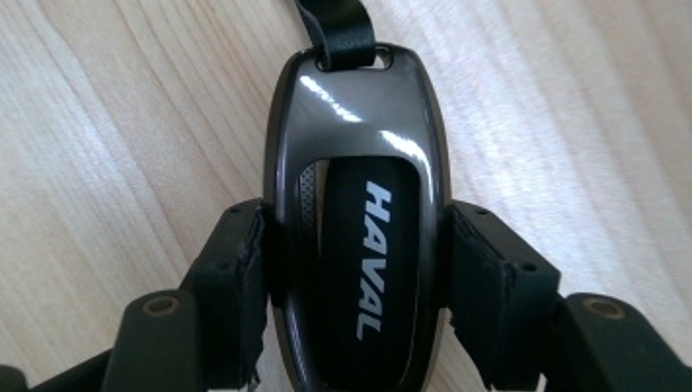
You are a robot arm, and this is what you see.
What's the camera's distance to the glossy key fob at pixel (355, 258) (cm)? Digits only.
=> 8.2
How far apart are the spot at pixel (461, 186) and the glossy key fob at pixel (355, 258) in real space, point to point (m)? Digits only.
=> 0.046
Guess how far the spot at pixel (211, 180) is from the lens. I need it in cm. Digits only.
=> 11.6
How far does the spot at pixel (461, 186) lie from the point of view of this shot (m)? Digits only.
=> 0.115
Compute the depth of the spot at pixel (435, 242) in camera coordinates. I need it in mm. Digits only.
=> 82
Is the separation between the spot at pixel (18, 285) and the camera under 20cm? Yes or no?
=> Yes
